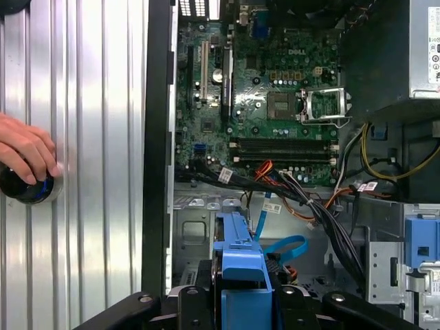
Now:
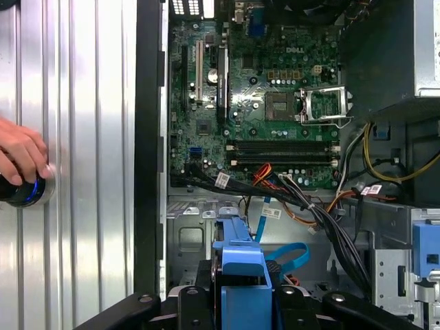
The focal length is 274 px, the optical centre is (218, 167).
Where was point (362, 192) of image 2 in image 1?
[359, 189]
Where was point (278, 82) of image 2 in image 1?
[280, 82]
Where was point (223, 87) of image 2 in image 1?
[228, 87]
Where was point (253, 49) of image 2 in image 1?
[256, 51]
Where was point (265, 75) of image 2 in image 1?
[268, 75]
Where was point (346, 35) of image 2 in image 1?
[346, 38]
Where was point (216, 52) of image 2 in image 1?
[221, 53]
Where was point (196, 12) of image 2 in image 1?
[202, 14]
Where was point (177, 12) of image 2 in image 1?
[184, 14]
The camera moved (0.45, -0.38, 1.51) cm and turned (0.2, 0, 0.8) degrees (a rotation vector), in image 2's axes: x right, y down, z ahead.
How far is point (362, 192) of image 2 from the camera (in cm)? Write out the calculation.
Same point in image 1: (359, 189)
Lens distortion: small
Corrected for the turn = (359, 189) rotated by (-0.2, 0, -0.8) degrees = (359, 188)
Parallax in y = 188 - 192 = -4 px, too small to triangulate
Depth by eye: about 32.7 cm
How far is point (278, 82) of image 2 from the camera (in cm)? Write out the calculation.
Same point in image 1: (280, 82)
Lens distortion: small
Corrected for the turn = (280, 82) rotated by (-0.2, 0, -0.8) degrees = (279, 82)
Parallax in x = 279 - 278 = 1 px, too small to triangulate
Depth by eye: about 39.4 cm
